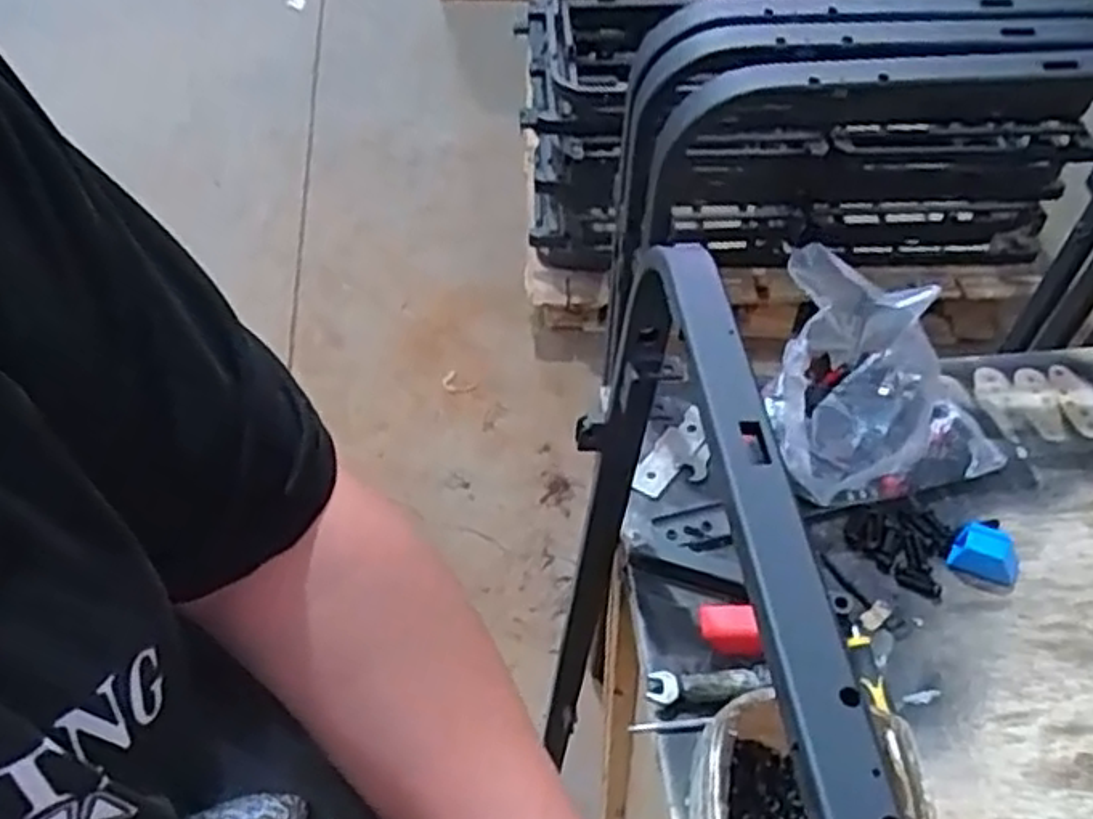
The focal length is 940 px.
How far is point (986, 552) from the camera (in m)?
0.758
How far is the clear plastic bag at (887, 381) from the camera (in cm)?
83.2
